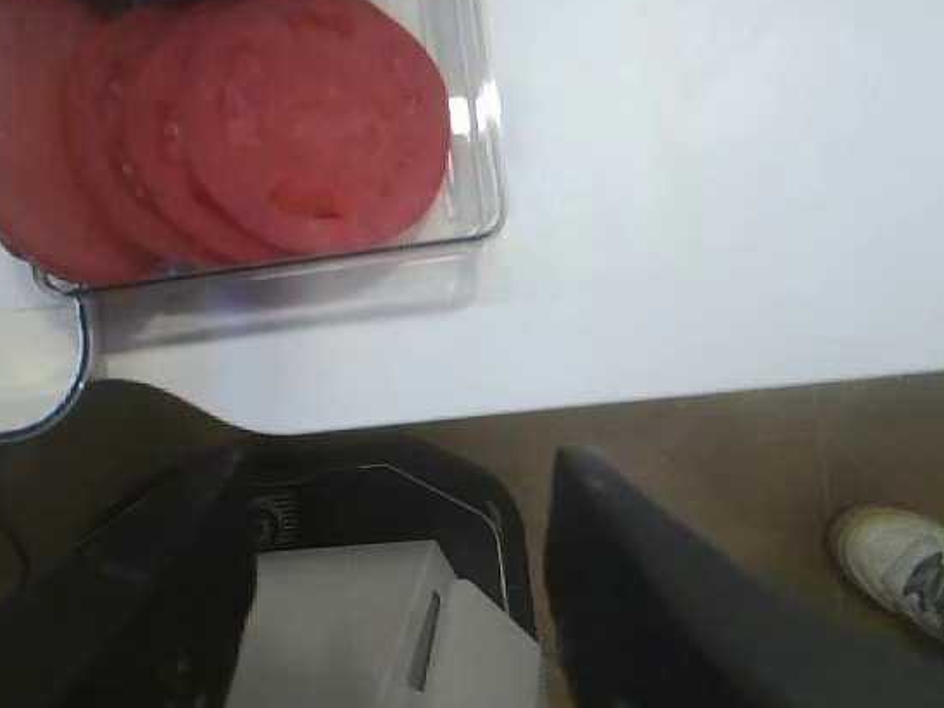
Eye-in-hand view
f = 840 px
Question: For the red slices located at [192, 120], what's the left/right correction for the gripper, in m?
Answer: To line the gripper up with the red slices located at [192, 120], it needs to move 0.058 metres left.

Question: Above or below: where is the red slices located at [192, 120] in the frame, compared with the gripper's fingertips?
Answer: In the frame, the red slices located at [192, 120] is above the gripper's fingertips.

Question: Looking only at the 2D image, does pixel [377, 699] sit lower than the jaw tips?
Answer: Yes.

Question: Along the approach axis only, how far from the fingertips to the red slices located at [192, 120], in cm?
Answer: The axial distance from the jaws to the red slices located at [192, 120] is 14.3 centimetres.

